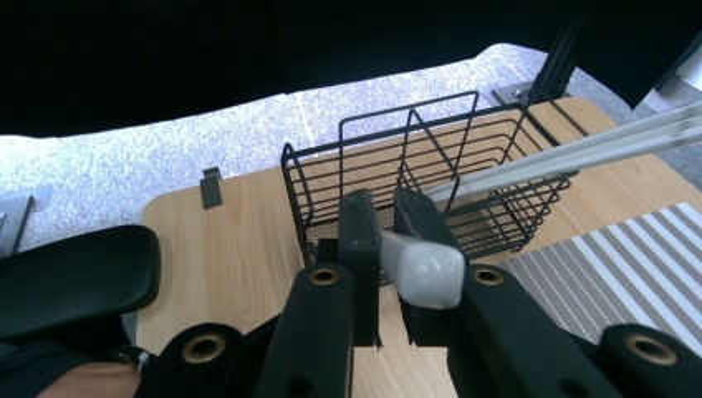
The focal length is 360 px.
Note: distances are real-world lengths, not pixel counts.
> How long would a straight line from pixel (610, 213) to pixel (467, 85) be?
131.0 cm.
> Could you work out the distance between pixel (176, 145) and pixel (45, 322)?
117.8 cm.
> What's the camera's distance to pixel (45, 322)?
29.9 cm.
> What's the depth of pixel (356, 365) in this frame?
29.4 cm.
> In terms of distance to the camera, which is greater: pixel (176, 145) or pixel (163, 246)?
Pixel (176, 145).
> Which is farther from the spot the photo was taken from, pixel (610, 213) or pixel (467, 85)?
Pixel (467, 85).
> I'd like the distance from the camera to pixel (525, 72).
162.4 cm.
